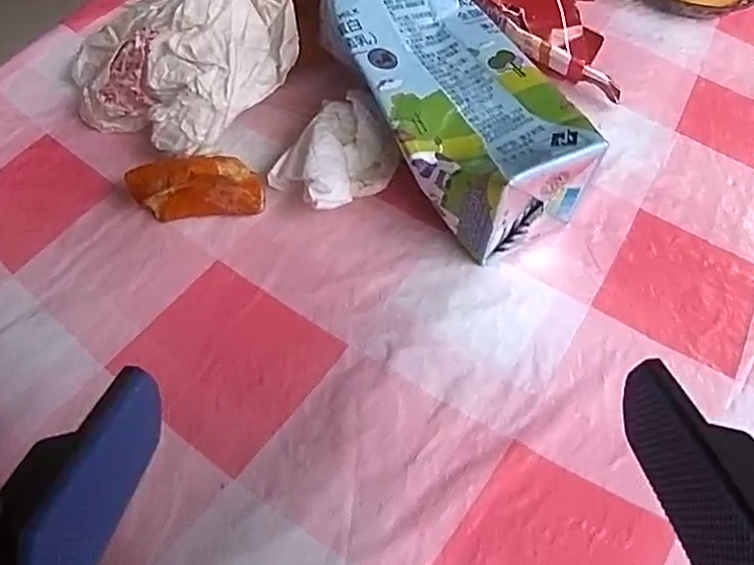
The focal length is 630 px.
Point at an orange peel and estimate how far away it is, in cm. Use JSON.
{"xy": [195, 188], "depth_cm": 20.9}
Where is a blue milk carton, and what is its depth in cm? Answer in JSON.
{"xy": [464, 91], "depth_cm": 21.4}
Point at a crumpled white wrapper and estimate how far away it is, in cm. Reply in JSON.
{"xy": [190, 61], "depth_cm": 22.3}
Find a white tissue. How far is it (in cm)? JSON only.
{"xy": [337, 152], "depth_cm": 21.8}
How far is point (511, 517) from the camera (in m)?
0.152
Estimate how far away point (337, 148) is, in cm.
22.0
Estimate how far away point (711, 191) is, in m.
0.235
